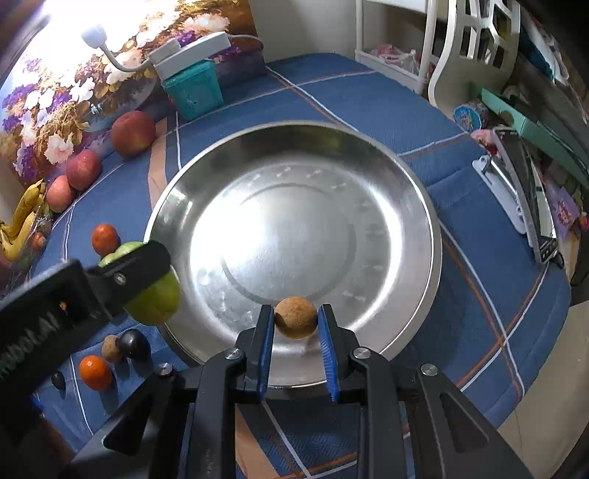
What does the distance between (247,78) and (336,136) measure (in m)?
0.28

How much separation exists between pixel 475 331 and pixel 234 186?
0.850 feet

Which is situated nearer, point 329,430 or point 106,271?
point 106,271

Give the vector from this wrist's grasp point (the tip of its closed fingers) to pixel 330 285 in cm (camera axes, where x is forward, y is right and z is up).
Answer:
(3.7, 2.6, 1.2)

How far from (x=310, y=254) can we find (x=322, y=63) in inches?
16.91

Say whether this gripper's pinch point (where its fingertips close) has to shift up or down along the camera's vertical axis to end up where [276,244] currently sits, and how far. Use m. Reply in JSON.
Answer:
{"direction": "up", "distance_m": 0.043}

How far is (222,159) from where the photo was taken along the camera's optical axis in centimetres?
20.4

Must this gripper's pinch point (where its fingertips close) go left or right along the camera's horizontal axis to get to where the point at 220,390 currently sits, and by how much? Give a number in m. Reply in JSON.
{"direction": "left", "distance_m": 0.024}

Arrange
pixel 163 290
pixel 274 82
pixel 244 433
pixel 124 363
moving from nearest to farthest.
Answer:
pixel 163 290 < pixel 244 433 < pixel 124 363 < pixel 274 82

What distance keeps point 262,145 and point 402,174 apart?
0.450 feet

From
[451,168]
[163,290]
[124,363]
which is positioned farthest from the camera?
[451,168]

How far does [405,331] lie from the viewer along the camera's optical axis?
115mm

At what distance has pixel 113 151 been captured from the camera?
0.987 feet

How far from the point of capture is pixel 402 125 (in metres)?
0.24

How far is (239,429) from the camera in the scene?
0.410ft

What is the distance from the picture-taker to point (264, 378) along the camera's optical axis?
2.83 inches

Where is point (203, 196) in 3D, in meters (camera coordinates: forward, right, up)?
(0.203, -0.088, 0.055)

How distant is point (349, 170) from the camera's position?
0.659ft

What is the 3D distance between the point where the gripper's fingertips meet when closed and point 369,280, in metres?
0.07

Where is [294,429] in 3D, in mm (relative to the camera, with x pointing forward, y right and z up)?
(123, 1, -123)

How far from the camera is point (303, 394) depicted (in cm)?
10.8

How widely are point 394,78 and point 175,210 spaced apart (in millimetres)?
498

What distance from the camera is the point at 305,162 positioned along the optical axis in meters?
0.21

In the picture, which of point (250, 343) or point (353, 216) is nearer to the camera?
point (250, 343)

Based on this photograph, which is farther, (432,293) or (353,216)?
(353,216)

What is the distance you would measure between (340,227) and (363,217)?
0.91 inches

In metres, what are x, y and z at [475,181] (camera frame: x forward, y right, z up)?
(0.194, 0.217, 0.086)
